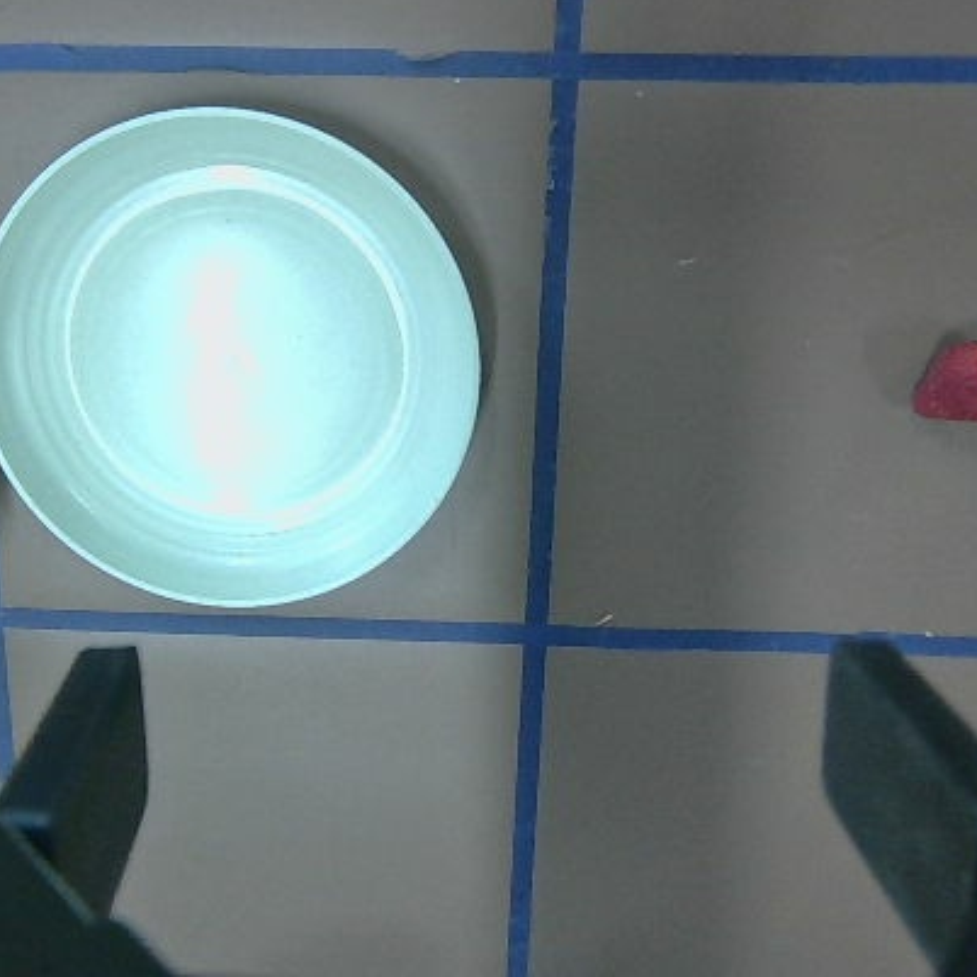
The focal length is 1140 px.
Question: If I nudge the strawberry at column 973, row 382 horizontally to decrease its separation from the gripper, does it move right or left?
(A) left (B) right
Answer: (A)

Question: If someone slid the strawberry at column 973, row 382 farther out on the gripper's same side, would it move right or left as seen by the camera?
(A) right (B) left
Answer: (A)

